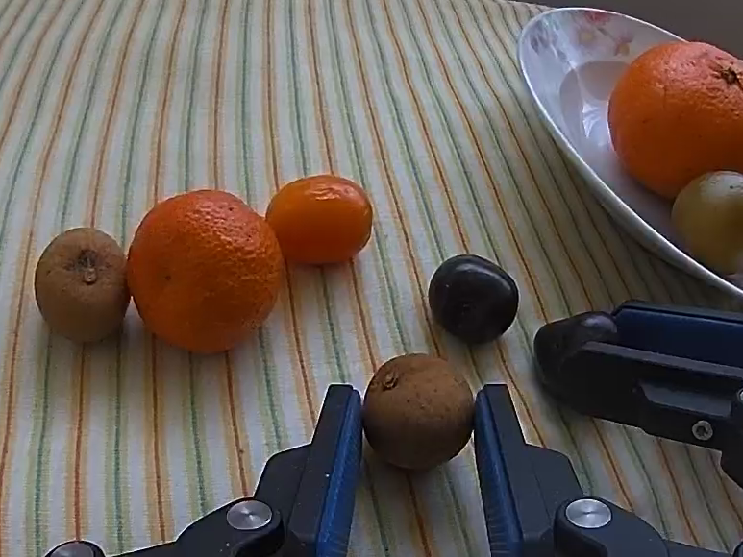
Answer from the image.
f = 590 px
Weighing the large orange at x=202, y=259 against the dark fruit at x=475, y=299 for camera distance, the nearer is the large orange.
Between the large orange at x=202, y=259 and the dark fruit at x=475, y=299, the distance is 7 cm.
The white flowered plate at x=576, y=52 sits 25 cm from the camera.
